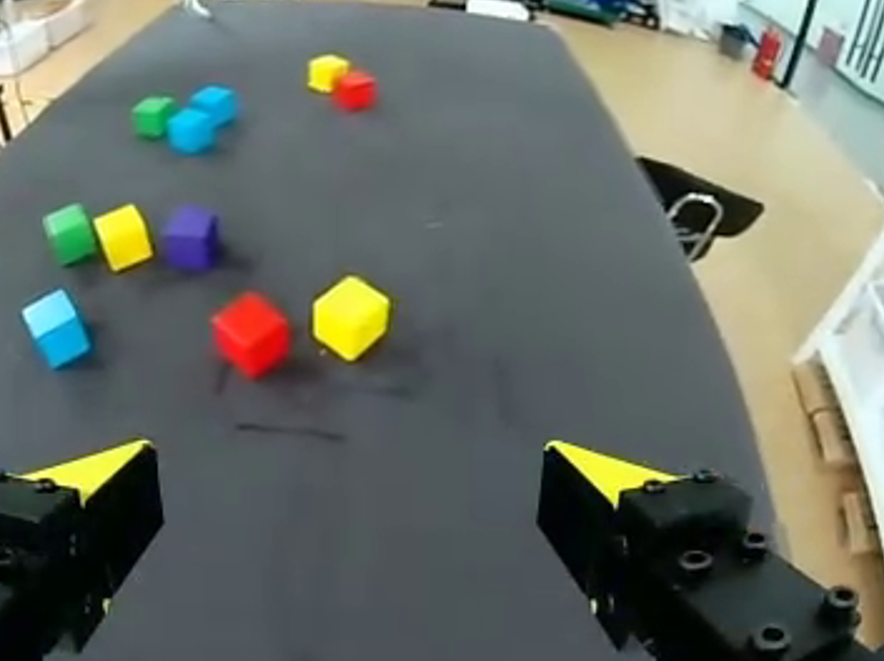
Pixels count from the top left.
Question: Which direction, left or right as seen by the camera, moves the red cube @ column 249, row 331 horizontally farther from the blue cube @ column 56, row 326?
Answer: right

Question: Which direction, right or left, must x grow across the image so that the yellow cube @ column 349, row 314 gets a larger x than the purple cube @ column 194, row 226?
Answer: right

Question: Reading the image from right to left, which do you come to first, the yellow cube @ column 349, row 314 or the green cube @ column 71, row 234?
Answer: the yellow cube

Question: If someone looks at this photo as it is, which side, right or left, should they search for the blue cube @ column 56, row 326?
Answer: left

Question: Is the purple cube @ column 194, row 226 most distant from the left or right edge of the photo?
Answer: right

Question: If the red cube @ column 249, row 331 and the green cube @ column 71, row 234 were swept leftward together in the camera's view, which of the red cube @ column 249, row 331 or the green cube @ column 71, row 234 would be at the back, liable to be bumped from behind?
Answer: the red cube

